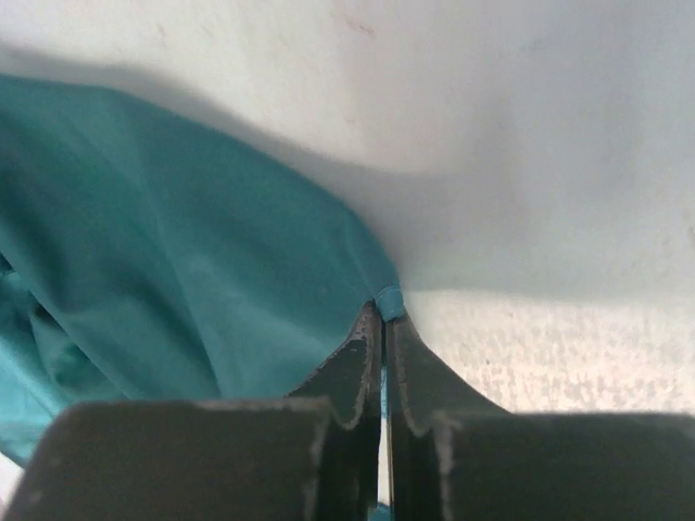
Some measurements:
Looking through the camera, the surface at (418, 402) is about 7.6 centimetres away.
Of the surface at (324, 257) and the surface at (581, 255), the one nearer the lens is the surface at (581, 255).
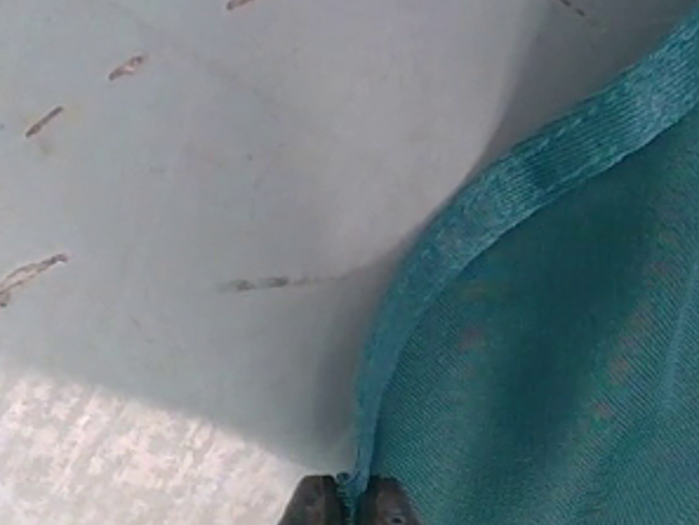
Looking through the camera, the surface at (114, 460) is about 14.3 centimetres away.
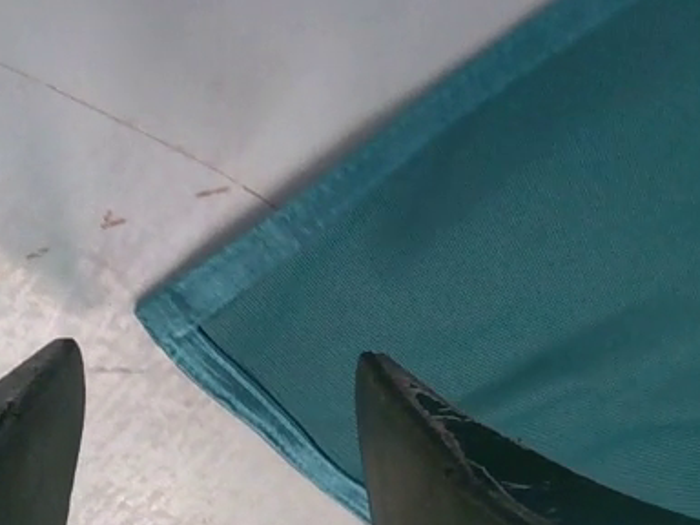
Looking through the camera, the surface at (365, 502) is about 21.2 centimetres away.
